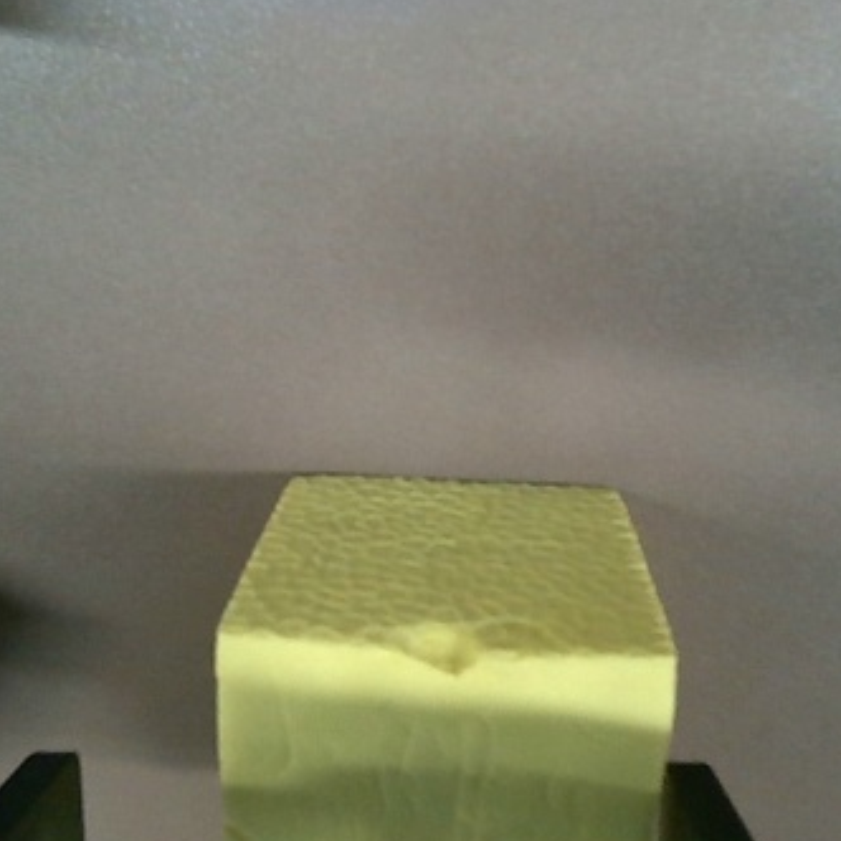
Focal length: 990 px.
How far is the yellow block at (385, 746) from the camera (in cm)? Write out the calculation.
Physical size ~ 5.7 cm
Edges: (220, 736), (663, 764)
Size in the image = sqrt((663 - 220)**2 + (764 - 736)**2) = 444 px
Depth = focal length * physical size / size in the image = 990 * 5.7 / 444 = 12.7 cm
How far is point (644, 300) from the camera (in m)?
0.17
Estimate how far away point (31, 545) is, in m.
0.18
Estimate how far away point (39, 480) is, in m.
0.18
